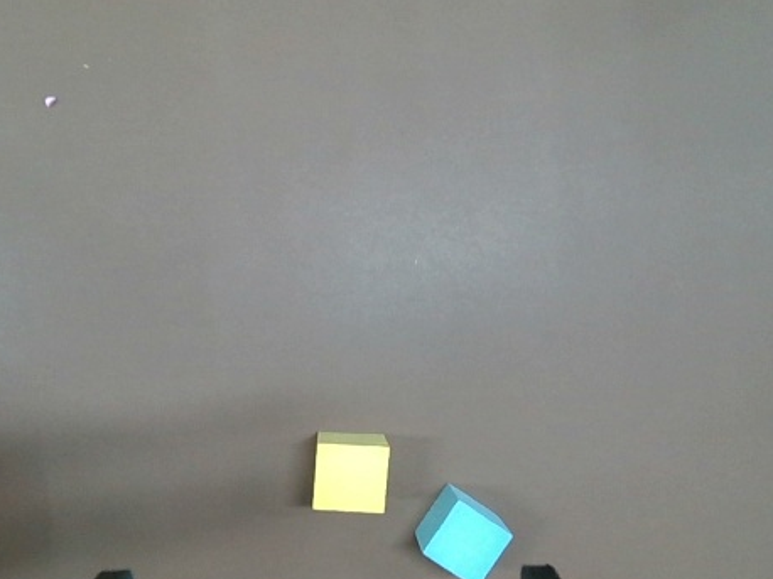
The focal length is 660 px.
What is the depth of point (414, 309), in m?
0.624
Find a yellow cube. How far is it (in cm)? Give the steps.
Pixel: (353, 459)
Opposite edges: (348, 510), (354, 434)
Size in the image = √((354 − 348)² + (510 − 434)²) = 76 px
Actual size ≈ 6.6 cm
Depth = focal length × actual size ÷ size in the image = 660 × 6.6 ÷ 76 = 57.3 cm
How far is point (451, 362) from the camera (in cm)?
62.9
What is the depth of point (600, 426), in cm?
64.1
